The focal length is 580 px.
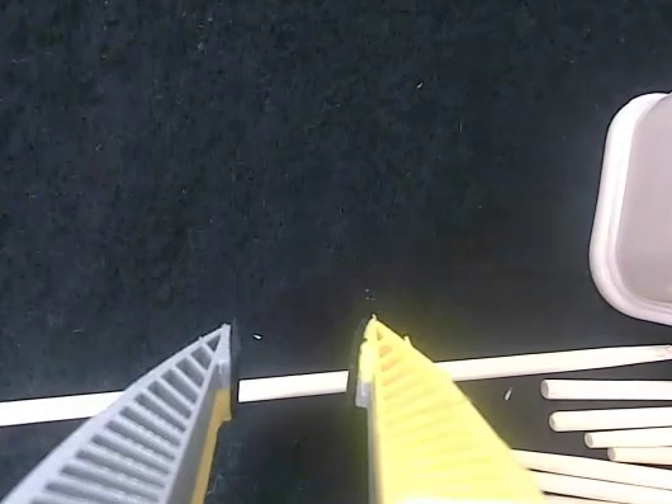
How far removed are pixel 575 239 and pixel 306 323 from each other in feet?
0.289

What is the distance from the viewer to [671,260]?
0.160 metres

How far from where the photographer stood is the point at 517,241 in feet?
0.600

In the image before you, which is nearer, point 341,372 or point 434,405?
point 434,405

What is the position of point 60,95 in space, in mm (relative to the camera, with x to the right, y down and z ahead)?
(-82, -46, 167)

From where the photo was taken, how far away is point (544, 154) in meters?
0.189

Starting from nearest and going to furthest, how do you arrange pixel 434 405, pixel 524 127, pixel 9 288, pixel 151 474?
pixel 151 474
pixel 434 405
pixel 9 288
pixel 524 127

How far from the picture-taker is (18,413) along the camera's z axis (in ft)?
0.496

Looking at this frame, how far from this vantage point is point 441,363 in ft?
0.565

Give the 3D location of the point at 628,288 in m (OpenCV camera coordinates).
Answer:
(0.088, 0.011, 0.181)

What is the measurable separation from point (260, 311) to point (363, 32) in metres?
0.094

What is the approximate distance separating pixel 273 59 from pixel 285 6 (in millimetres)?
18

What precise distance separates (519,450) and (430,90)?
0.368ft

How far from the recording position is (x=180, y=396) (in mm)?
104

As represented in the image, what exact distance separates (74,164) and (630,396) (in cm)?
17.9

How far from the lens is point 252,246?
169mm

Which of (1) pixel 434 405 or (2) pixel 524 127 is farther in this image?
(2) pixel 524 127

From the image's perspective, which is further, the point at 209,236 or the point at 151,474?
the point at 209,236

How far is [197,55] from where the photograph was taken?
0.176 meters

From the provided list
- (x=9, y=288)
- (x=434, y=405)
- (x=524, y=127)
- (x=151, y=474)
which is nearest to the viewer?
(x=151, y=474)

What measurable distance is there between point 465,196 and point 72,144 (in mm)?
119

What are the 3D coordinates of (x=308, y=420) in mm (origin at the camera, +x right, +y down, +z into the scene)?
(-8, 48, 164)

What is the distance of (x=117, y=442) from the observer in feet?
0.295
